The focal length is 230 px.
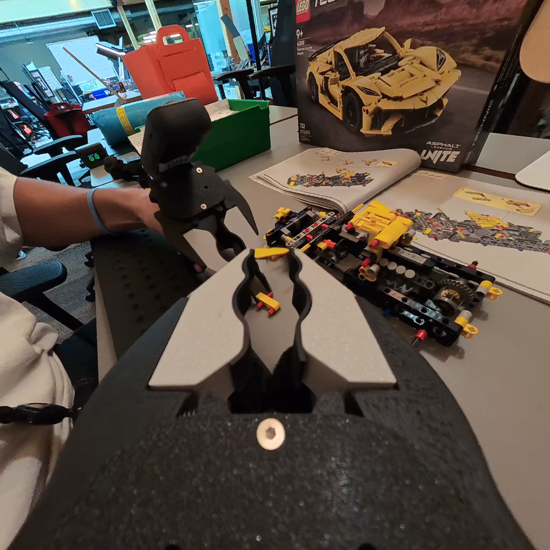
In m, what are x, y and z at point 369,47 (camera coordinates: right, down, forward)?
(0.156, -0.375, 0.381)

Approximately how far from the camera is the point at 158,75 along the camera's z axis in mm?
1097

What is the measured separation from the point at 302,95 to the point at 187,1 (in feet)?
23.216

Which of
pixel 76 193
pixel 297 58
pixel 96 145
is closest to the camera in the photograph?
pixel 76 193

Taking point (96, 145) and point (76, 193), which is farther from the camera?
point (96, 145)

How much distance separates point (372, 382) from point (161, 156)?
213mm

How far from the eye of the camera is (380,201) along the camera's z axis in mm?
348

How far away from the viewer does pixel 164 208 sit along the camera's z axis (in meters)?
0.227

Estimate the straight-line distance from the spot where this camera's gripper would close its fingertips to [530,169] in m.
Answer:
0.452

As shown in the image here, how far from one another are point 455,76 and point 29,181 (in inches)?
23.49

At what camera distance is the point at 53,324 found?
122.3 cm

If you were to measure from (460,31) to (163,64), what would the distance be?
127.1 centimetres

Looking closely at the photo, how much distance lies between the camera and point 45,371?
0.231 meters

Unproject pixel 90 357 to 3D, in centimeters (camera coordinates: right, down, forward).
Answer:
(-24.8, 11.1, 31.0)

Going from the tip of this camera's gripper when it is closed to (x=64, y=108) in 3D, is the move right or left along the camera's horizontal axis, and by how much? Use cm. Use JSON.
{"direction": "left", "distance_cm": 213.7}

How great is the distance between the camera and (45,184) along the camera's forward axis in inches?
12.20

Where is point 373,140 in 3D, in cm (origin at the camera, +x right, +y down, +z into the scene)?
(19.5, -26.5, 45.4)

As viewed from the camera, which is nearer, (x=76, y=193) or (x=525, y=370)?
(x=525, y=370)

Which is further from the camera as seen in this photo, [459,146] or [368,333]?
[459,146]

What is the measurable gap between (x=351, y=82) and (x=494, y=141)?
29.1 centimetres

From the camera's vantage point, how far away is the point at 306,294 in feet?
0.317

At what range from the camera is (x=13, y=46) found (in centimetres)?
390.0

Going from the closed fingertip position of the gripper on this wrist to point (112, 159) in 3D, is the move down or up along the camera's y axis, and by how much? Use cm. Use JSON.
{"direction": "up", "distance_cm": 30.1}

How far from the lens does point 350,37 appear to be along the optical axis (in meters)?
0.396

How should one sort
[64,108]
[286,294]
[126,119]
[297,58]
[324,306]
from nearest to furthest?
[324,306], [286,294], [297,58], [126,119], [64,108]

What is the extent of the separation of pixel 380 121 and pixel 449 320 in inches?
16.00

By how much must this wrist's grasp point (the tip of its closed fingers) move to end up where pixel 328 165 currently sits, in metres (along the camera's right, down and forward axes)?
(0.110, -0.209, 0.321)
